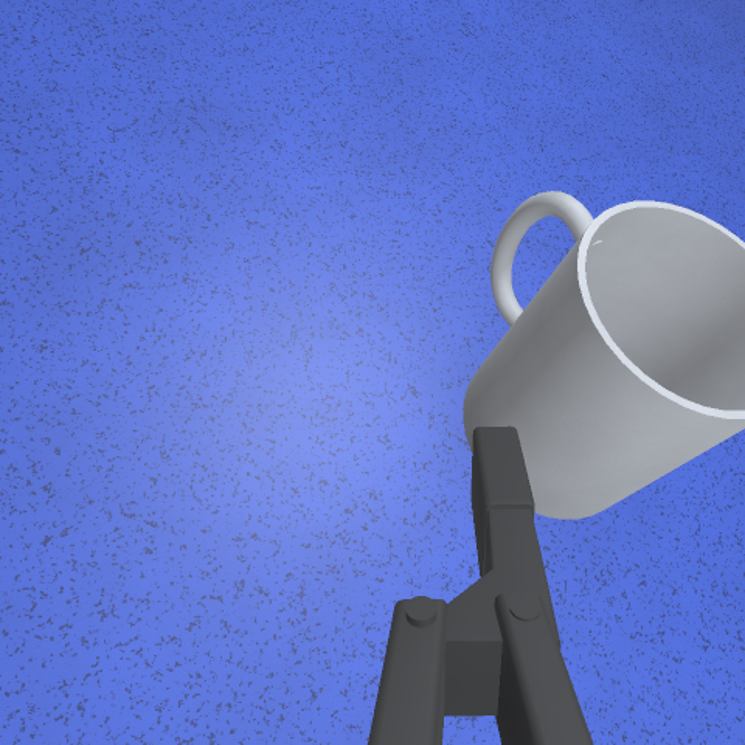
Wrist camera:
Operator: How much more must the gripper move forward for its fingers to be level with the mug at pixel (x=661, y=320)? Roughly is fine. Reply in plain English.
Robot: In the pointing direction, the distance still to close between the jaws and the mug at pixel (x=661, y=320) is 16 cm.
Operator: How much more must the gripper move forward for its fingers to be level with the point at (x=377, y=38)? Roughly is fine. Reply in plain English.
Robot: In the pointing direction, the distance still to close between the jaws and the point at (x=377, y=38) is 37 cm.
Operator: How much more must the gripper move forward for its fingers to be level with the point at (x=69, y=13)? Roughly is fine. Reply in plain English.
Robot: In the pointing direction, the distance still to close between the jaws and the point at (x=69, y=13) is 30 cm.
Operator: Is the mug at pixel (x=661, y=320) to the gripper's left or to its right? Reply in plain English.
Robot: The lateral correction needed for the mug at pixel (x=661, y=320) is to the right.
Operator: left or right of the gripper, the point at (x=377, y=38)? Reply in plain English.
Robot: To center on the point at (x=377, y=38), the arm must translate left.
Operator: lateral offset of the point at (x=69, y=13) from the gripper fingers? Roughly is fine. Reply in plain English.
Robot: Measured left/right from the fingertips, the point at (x=69, y=13) sits 24 cm left.
